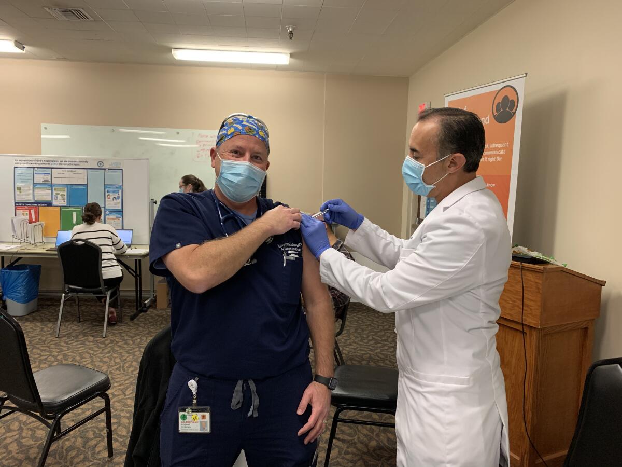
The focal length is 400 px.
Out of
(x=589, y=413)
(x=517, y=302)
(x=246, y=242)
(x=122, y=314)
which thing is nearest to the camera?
(x=246, y=242)

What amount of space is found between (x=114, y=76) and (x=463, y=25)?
13.2 ft

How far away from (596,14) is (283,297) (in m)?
2.41

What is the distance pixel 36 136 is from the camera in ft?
16.4

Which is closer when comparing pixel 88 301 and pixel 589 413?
pixel 589 413

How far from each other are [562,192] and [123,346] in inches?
145

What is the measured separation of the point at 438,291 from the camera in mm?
1163

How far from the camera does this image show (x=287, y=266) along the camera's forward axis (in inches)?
45.5

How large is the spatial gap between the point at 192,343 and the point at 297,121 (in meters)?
4.46

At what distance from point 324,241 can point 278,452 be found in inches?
24.1

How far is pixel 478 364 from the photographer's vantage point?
1179 millimetres

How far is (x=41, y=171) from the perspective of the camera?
15.7 feet

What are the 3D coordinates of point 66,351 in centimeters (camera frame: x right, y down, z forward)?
(-212, 102, 351)

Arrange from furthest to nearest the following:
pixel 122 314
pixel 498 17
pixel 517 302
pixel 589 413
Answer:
pixel 122 314 → pixel 498 17 → pixel 517 302 → pixel 589 413

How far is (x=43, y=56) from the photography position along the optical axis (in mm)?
4742

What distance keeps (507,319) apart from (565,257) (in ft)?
2.52

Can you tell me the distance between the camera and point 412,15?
3.29 meters

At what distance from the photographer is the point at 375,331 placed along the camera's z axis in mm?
4211

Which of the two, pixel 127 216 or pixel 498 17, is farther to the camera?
pixel 127 216

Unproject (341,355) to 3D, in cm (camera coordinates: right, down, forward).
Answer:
(24, 97, 321)

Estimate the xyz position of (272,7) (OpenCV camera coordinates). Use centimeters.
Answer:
(-30, -180, 322)

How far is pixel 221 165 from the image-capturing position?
1236 mm

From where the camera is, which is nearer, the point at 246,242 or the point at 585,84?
the point at 246,242
